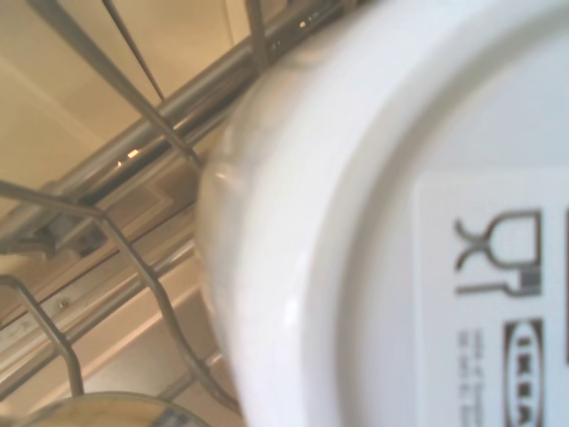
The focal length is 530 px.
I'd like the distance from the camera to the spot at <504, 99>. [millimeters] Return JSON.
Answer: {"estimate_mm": 60}
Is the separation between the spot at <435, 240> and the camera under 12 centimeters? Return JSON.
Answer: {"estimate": true}
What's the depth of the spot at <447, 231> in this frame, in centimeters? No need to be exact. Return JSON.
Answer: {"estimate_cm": 6}
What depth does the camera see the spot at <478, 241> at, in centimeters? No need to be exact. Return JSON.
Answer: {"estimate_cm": 6}
